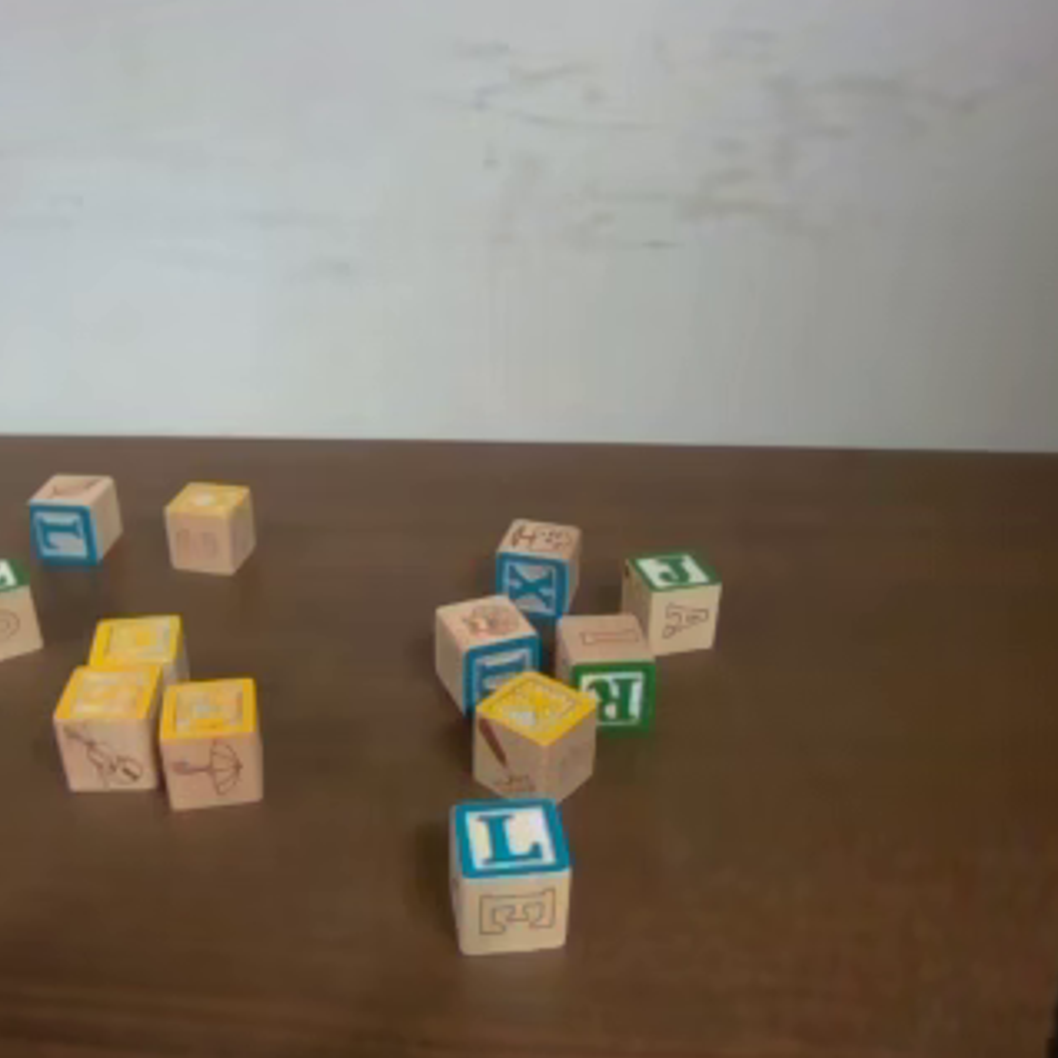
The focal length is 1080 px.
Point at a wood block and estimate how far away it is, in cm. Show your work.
Pixel: (111, 693)
Endpoints: (106, 670), (106, 790)
Size in the image = 790 - 670 = 120 px
Real size ~ 4.1 cm
Distance = focal length * real size / size in the image = 1080 * 4.1 / 120 = 36.9 cm
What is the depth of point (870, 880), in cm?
33.2
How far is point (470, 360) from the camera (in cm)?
60.9
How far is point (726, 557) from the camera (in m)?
0.51
